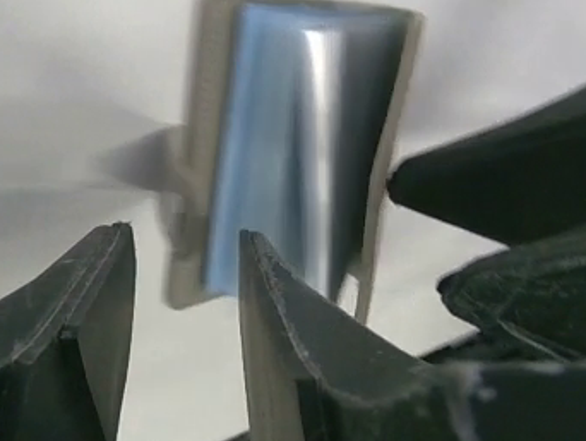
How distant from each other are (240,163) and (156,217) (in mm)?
33

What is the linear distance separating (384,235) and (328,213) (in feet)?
0.242

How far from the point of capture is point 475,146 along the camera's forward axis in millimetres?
204

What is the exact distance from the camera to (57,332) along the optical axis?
0.281ft

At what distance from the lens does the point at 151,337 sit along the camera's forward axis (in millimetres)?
225

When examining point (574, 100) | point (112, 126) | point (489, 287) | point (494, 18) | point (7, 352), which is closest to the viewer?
point (7, 352)

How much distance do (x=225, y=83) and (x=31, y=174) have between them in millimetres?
68

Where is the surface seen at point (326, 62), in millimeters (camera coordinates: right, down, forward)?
(10, -51, 214)

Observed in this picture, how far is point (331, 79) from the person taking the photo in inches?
8.58

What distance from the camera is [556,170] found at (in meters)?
0.204

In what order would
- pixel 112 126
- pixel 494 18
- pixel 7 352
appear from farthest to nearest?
pixel 494 18
pixel 112 126
pixel 7 352

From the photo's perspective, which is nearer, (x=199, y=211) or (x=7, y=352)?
(x=7, y=352)

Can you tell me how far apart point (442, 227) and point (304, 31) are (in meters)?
0.166

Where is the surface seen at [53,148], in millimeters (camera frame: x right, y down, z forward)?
(-63, -19, 171)

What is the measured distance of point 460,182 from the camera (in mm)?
207

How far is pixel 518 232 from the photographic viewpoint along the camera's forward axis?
0.711 ft

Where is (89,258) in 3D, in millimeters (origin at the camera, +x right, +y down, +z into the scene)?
(-36, 7, 117)

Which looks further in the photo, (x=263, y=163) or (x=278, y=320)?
(x=263, y=163)

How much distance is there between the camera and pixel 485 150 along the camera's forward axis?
204mm

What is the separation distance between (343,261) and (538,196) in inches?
2.95

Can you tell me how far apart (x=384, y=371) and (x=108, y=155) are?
0.427 ft

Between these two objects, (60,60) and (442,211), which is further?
(442,211)

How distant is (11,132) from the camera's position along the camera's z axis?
0.160m
